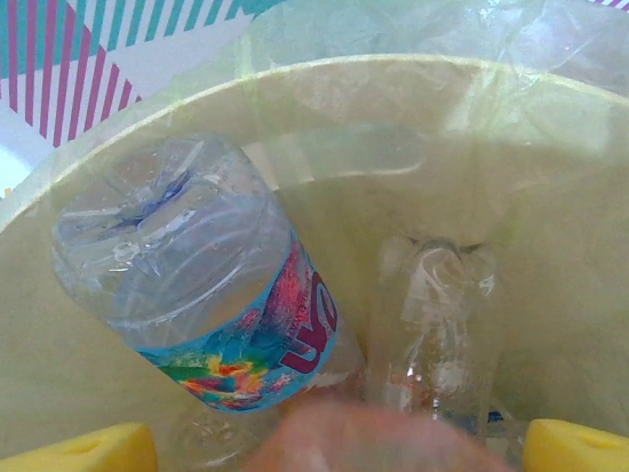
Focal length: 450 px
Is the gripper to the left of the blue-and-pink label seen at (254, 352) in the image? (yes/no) No
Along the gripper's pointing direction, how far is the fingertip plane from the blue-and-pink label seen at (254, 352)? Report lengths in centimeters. About 5.1 centimeters
